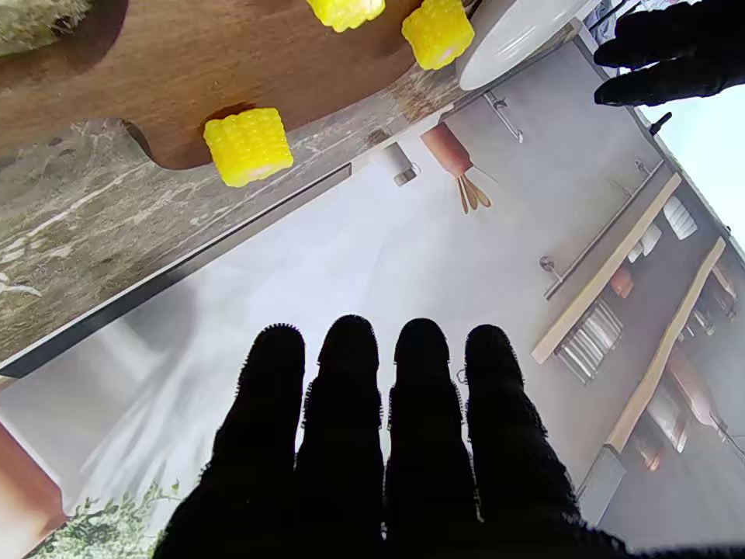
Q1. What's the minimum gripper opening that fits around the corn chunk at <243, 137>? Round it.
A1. Approx. 4 cm.

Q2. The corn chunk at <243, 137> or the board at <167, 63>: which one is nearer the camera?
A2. The board.

